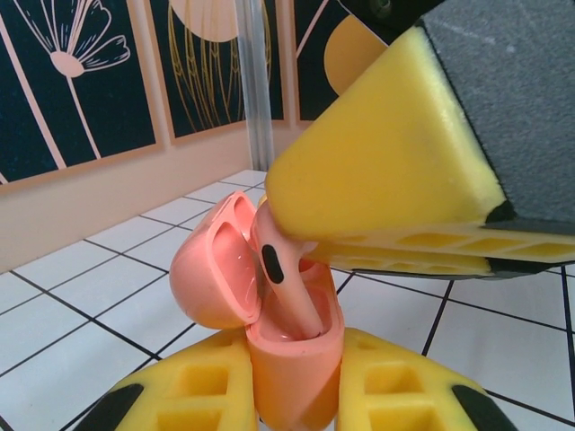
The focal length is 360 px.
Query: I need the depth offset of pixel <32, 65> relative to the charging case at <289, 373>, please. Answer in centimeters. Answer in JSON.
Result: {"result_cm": 38}
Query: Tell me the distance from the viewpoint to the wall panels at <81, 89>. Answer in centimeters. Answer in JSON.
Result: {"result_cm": 51}
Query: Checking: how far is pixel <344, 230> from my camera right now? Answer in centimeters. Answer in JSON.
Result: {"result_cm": 6}
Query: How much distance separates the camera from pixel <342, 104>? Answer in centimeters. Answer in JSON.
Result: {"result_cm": 6}
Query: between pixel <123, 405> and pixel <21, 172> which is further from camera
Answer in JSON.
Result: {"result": "pixel <21, 172>"}
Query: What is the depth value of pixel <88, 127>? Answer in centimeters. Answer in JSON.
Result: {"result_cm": 52}
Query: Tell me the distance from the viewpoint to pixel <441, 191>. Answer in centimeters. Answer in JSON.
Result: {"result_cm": 5}
